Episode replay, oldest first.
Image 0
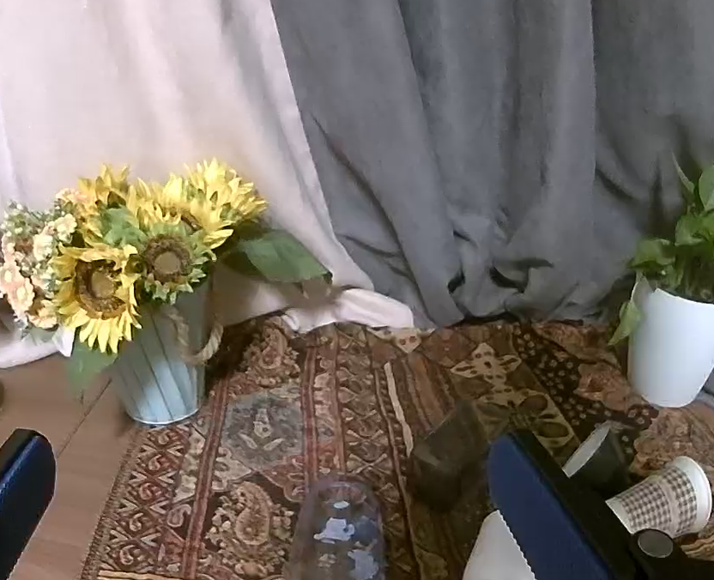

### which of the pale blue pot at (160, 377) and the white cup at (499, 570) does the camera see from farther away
the pale blue pot

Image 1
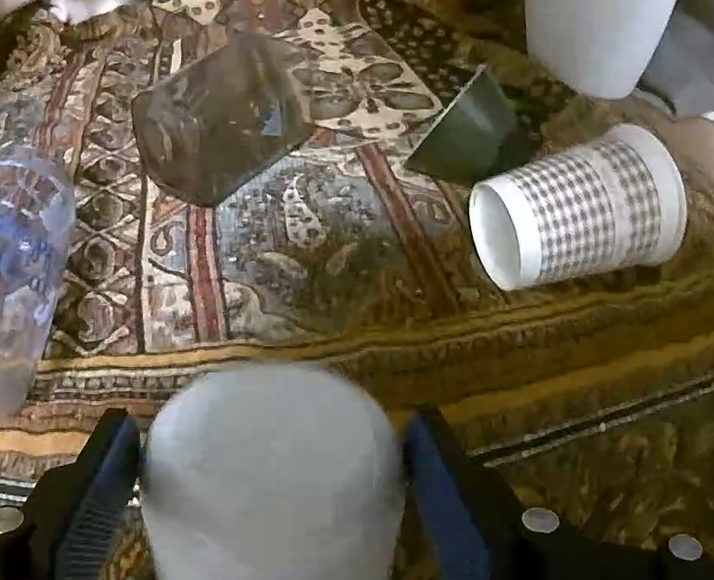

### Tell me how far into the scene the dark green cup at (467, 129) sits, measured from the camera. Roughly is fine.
26 centimetres

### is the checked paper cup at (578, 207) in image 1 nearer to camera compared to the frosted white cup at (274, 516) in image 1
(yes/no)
no

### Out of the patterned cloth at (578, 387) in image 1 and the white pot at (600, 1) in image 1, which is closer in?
the patterned cloth

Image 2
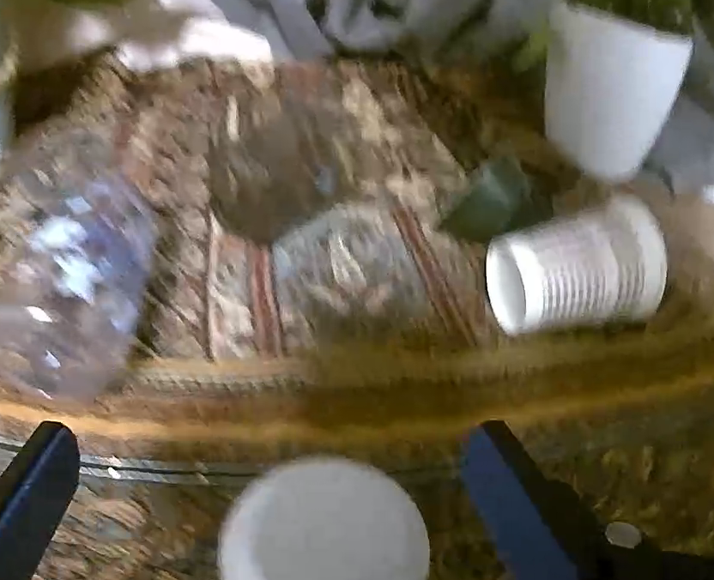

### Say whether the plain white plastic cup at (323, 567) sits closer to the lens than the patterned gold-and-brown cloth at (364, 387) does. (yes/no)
yes

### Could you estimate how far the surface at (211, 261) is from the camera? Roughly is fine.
32 centimetres

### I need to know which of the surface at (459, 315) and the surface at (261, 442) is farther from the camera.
the surface at (459, 315)

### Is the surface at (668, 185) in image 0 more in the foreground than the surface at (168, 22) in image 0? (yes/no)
no

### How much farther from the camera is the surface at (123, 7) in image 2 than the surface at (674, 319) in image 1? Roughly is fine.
20 centimetres

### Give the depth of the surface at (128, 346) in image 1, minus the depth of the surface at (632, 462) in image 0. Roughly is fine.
-28 centimetres

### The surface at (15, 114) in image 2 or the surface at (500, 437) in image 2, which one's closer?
the surface at (500, 437) in image 2

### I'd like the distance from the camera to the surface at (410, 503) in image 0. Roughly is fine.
46 centimetres

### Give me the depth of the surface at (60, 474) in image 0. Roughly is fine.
47 centimetres

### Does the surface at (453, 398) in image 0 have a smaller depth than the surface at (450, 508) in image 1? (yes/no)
no

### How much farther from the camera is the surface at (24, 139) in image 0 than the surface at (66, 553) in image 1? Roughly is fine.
46 centimetres

